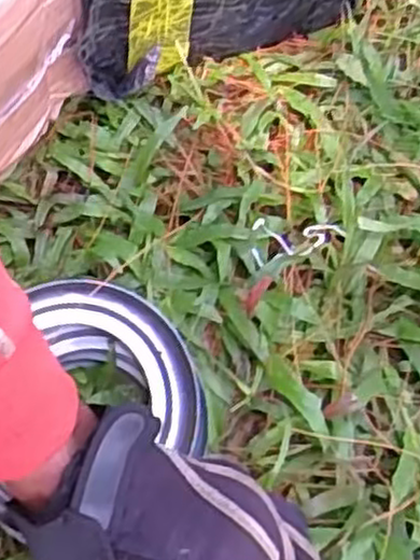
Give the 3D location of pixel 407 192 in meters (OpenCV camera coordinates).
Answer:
(0.145, -0.065, 0.571)

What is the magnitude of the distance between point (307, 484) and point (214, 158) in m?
0.233

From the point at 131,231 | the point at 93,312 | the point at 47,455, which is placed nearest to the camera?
the point at 47,455

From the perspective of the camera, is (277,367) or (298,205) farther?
(298,205)

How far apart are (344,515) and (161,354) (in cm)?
13.4

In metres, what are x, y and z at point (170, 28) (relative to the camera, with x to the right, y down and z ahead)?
(-0.029, -0.185, 0.553)

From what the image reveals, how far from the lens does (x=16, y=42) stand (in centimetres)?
45.9

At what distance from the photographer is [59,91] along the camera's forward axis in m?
0.544

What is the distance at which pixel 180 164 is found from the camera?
1.817 feet

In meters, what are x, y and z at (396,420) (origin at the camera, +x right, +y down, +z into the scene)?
(0.113, 0.083, 0.488)

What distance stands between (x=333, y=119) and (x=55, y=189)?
22.1cm

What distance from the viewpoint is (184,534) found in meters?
0.355

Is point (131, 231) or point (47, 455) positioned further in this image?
point (131, 231)

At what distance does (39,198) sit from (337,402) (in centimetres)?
23.9

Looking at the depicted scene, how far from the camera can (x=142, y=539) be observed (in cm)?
35.2

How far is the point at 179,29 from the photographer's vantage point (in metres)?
0.557

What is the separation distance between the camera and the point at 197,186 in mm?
544

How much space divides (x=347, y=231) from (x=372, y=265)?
29 millimetres

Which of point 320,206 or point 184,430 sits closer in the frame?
point 184,430

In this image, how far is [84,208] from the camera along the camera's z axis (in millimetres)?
516

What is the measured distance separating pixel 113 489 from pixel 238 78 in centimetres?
36.0

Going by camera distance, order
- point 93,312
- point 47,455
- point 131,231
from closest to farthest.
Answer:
point 47,455, point 93,312, point 131,231

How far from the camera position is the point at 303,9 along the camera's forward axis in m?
0.604
